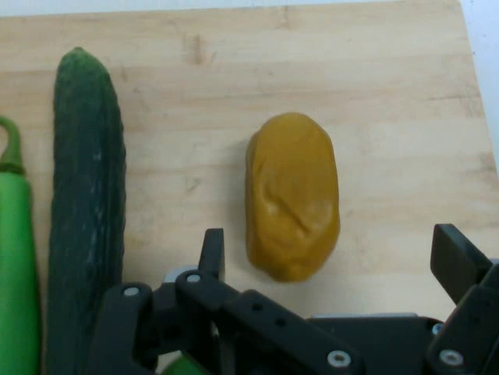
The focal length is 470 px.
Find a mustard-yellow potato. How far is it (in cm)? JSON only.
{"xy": [294, 196], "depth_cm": 23.6}
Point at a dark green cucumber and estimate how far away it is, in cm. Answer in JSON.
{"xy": [86, 203], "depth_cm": 25.3}
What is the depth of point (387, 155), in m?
0.302
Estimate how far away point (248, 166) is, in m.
0.252
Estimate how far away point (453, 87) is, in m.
0.316
